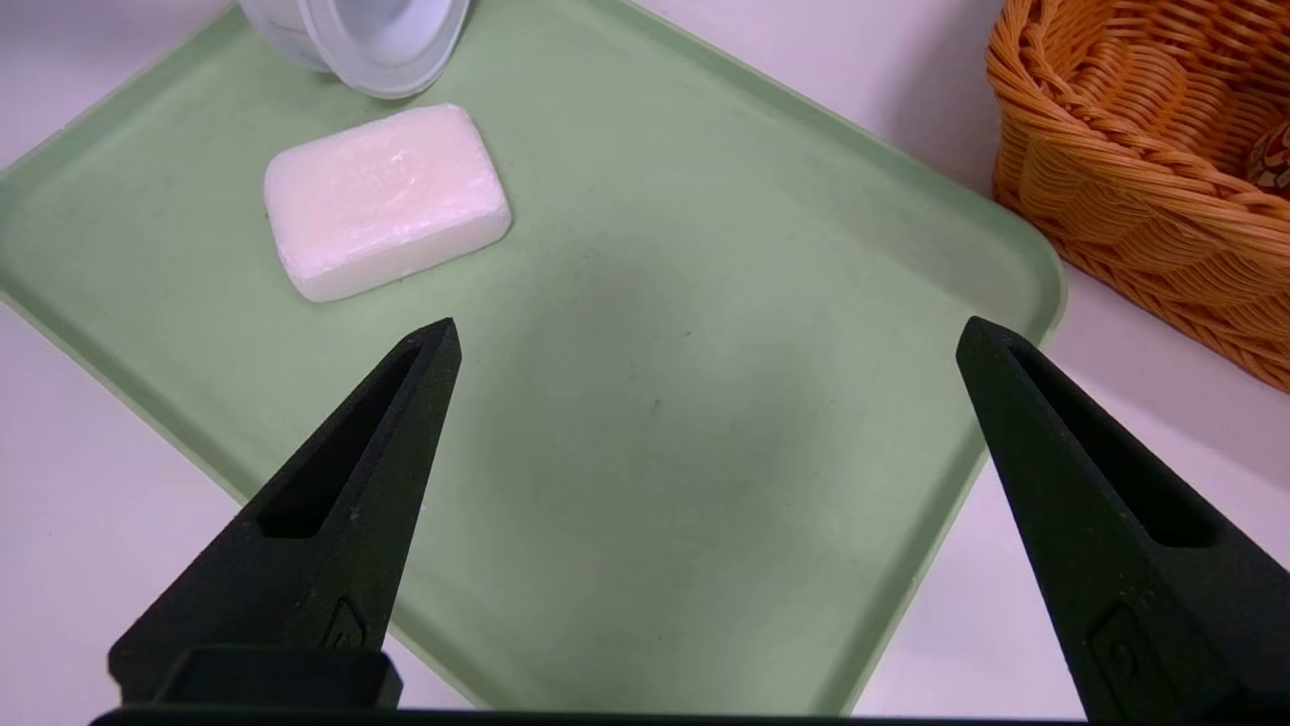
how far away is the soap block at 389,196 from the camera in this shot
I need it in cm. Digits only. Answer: 24.7
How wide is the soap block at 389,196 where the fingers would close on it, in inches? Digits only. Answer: 3.4
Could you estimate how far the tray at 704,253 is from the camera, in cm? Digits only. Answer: 27.4
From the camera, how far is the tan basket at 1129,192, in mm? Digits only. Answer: 200
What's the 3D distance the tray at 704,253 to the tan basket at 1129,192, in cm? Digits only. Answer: 14.5
